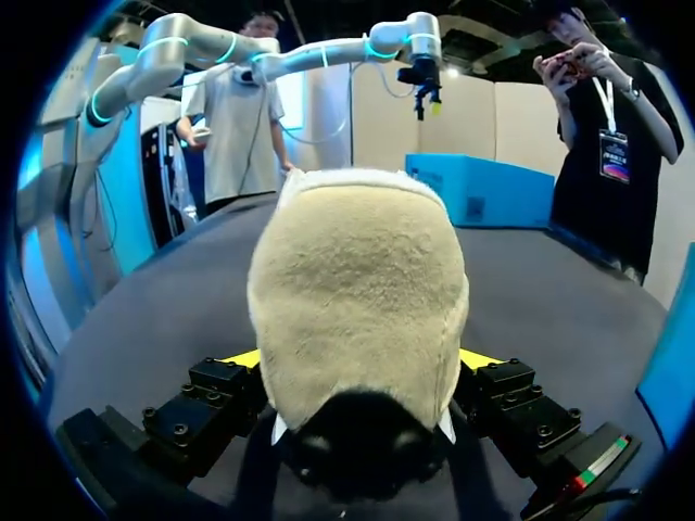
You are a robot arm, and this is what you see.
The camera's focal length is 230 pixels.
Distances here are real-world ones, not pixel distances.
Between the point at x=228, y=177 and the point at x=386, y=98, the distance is 149.7 cm.
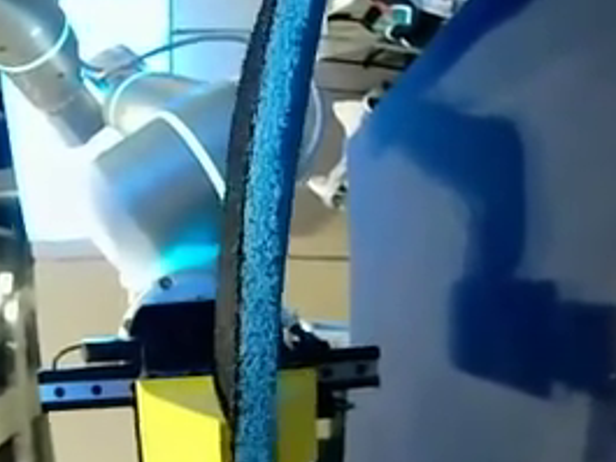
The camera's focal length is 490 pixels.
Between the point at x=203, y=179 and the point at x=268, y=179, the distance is 27.1 cm.
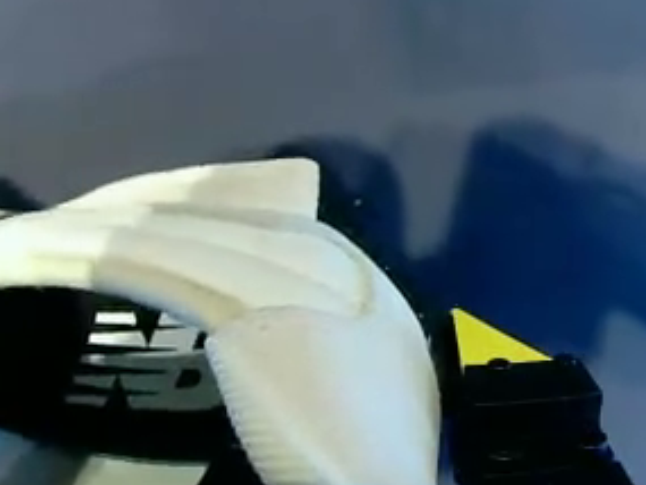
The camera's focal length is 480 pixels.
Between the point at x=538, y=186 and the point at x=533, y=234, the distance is 2.4 cm.
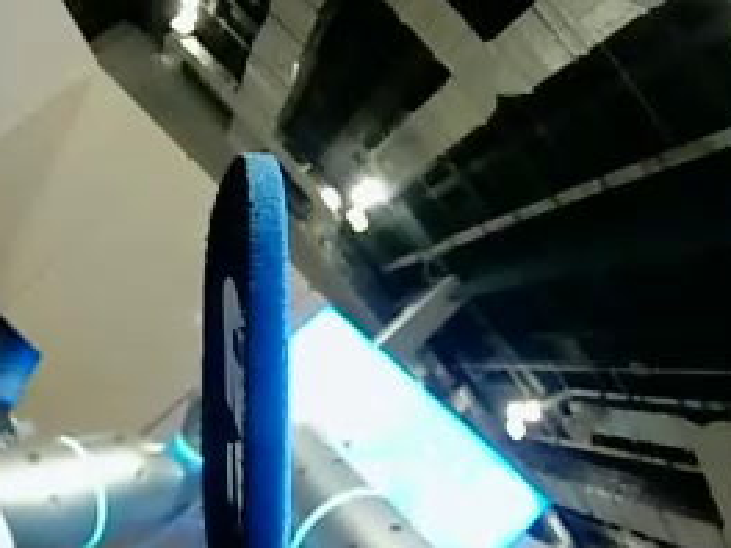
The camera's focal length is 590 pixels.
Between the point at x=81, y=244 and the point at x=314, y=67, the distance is 460.4 cm.
